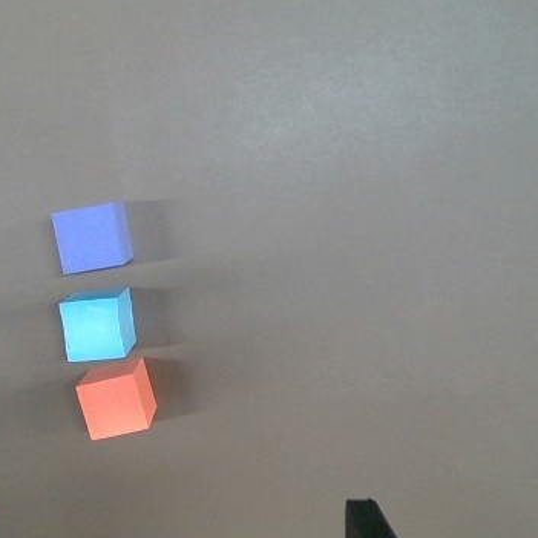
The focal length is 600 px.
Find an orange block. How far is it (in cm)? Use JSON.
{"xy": [117, 399], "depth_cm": 59.9}
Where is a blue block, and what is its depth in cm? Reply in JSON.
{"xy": [100, 327], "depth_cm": 57.5}
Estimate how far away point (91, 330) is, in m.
0.58
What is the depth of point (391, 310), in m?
0.62
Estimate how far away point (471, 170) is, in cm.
59.2
